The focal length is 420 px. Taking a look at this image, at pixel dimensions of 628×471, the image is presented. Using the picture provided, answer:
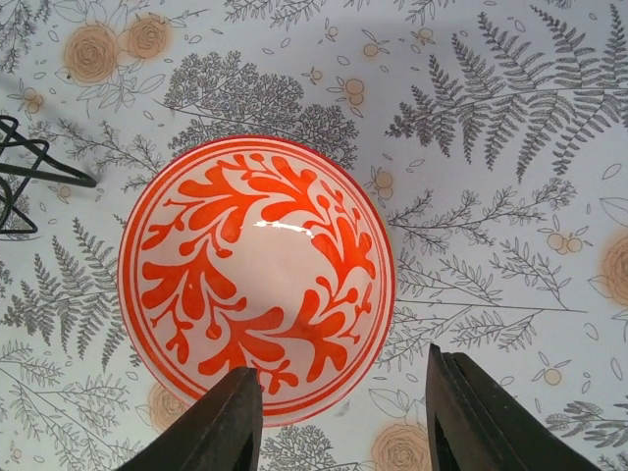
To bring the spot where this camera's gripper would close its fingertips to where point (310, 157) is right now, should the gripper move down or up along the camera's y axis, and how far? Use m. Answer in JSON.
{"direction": "up", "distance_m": 0.065}

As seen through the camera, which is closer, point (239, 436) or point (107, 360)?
point (239, 436)

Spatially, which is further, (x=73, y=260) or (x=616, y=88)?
(x=73, y=260)

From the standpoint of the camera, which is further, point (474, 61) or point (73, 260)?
point (73, 260)

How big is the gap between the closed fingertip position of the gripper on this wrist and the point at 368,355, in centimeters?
6.7

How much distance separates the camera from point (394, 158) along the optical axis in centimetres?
25.1

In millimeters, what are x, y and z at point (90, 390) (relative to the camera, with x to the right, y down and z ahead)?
(-148, 103, 283)

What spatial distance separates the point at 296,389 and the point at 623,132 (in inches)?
8.90

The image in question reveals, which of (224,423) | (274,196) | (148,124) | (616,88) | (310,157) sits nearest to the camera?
(224,423)

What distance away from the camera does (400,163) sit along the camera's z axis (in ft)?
0.821

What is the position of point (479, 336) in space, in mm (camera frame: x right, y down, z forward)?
(97, 59, 241)

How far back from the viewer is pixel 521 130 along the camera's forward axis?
239mm

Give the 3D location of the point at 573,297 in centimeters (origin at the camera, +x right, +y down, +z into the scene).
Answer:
(14.9, 3.6, 23.3)

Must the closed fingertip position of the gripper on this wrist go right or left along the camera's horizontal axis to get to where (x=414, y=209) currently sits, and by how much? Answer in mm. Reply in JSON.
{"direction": "right", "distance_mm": 54}

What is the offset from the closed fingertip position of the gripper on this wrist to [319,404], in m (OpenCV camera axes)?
(-0.004, 0.030, 0.067)

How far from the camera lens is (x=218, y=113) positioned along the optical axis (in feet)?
0.887

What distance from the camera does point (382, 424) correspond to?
0.821 ft

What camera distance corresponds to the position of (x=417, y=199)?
248mm

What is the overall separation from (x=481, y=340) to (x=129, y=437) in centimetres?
23.3

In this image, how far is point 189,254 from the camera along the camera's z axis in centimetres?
19.7

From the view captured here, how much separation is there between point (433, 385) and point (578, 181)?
0.664 ft

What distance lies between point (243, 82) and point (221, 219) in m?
0.112

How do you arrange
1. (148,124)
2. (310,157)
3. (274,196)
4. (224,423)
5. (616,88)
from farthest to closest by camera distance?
(148,124)
(616,88)
(274,196)
(310,157)
(224,423)

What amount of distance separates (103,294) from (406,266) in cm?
19.8

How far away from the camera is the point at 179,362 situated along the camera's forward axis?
0.184m

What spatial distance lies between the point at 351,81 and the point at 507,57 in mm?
92

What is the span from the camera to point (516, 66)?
0.239 metres
